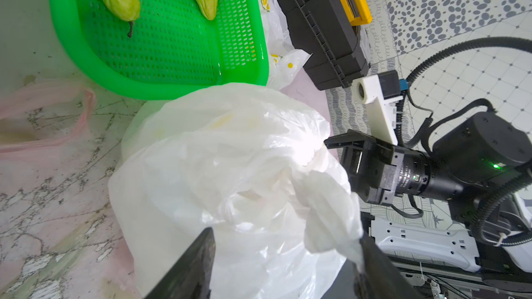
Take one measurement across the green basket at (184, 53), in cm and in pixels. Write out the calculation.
Physical span ≈ 26.9 cm
Edges: (52, 19), (260, 19)
Apparent span = 260 - 52 = 208 px
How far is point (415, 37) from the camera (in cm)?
68.7
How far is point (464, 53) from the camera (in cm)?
61.7
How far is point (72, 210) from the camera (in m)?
0.22
